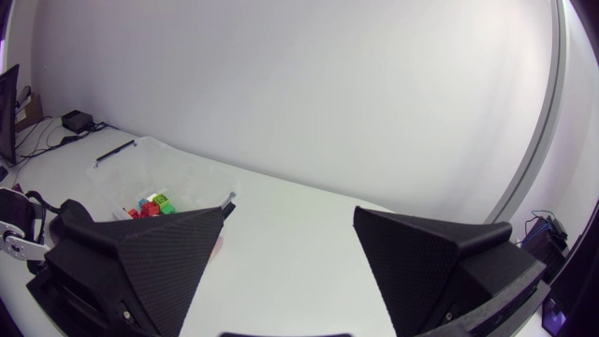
The spot at pixel (357, 197): more than 0.34 metres from the lens or not? Return a boolean. -> true
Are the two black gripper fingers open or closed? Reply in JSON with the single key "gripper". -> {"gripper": "open"}
Compute the norm of the vector from the spot at pixel (447, 165) to the container at (165, 173). Report lengths in meters. -> 0.842 metres
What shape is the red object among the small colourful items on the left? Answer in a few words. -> Roughly a cube
1 metre: is the container at (165, 173) farther than that from the camera? Return a boolean. -> false
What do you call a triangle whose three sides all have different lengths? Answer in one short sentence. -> It is called a scalene triangle.
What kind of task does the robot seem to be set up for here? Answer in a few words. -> Picking up or sorting small objects
